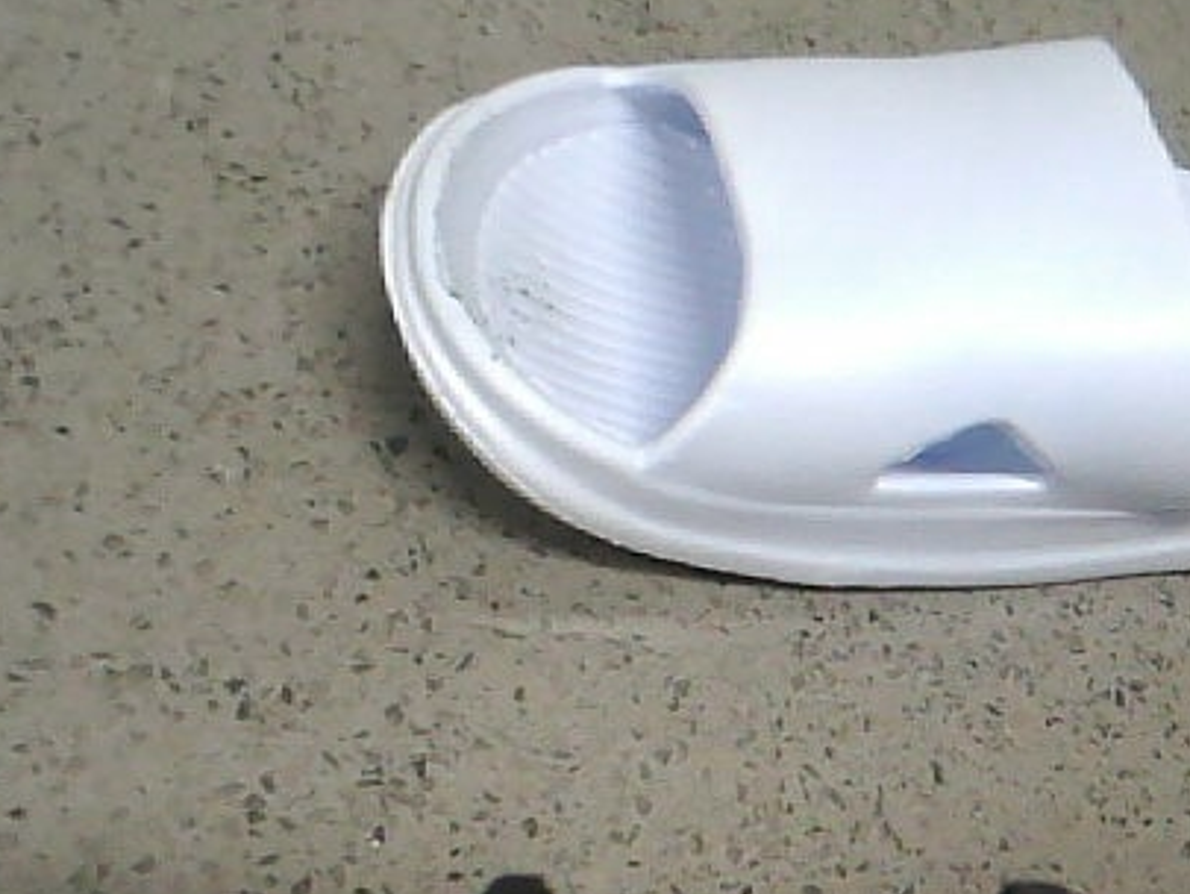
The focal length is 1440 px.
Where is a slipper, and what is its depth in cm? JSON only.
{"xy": [827, 322], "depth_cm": 21.3}
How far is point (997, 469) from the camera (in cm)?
23.5
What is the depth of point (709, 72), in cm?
24.1
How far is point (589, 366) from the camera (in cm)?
21.7
